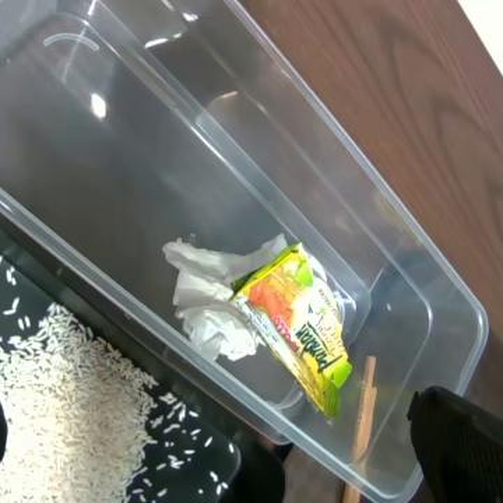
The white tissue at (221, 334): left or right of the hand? right
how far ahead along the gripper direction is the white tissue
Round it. 15 cm
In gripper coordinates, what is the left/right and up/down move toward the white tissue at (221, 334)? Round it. right 1 cm, down 9 cm
